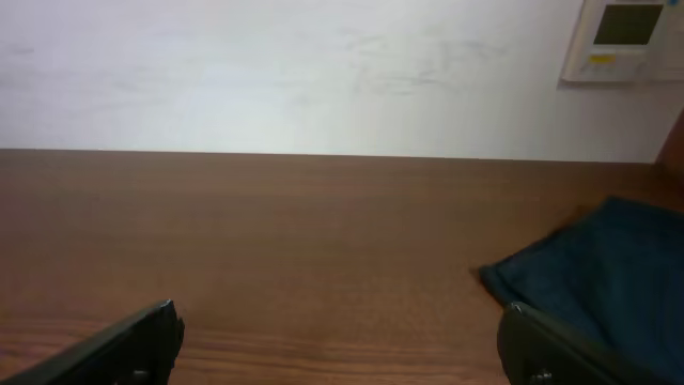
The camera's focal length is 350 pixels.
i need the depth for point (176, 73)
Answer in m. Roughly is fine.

0.58 metres from the camera.

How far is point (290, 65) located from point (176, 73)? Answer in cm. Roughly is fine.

roughly 19 centimetres

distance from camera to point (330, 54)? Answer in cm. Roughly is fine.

The camera is 56 centimetres from point (330, 54).

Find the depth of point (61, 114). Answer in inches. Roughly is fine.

Its depth is about 24 inches.

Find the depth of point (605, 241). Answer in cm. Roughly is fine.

I'd estimate 39 centimetres.

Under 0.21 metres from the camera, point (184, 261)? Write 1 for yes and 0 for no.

0

